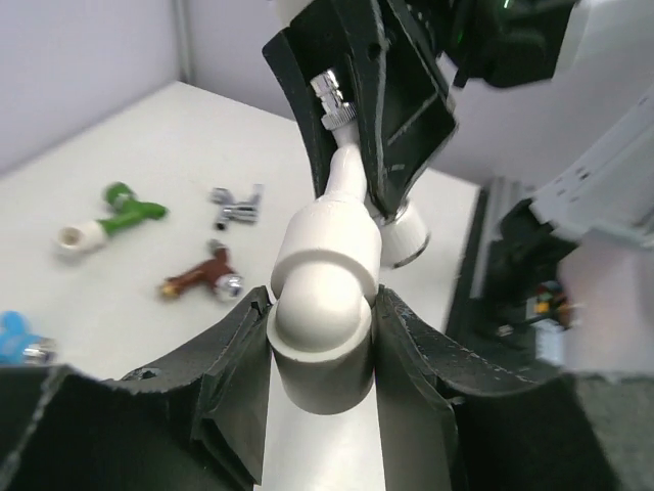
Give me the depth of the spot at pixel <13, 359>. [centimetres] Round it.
That's 41 centimetres.
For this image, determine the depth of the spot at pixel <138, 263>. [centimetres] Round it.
Roughly 54 centimetres.
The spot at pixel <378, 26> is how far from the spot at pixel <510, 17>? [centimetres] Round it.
approx 13 centimetres
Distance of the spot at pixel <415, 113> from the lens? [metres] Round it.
The depth is 0.22 metres.
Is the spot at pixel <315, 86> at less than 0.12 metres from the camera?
no
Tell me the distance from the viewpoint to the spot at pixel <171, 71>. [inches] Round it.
The camera is 35 inches from the spot at pixel <171, 71>.
